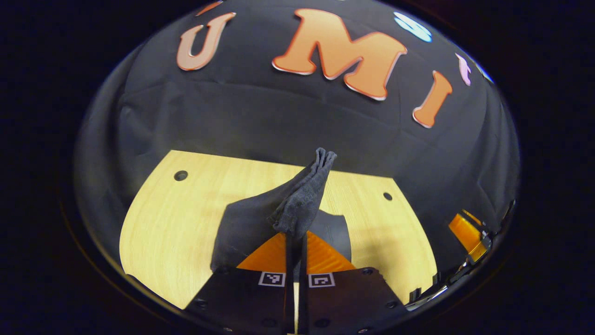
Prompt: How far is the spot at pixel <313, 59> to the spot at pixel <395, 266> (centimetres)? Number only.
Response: 73.9

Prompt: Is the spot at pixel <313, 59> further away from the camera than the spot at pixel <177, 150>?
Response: no

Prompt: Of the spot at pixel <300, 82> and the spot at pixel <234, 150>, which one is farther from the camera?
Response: spot at pixel <234, 150>

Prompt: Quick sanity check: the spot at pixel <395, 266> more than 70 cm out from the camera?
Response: no

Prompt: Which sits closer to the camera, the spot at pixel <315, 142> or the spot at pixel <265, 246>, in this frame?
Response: spot at pixel <265, 246>

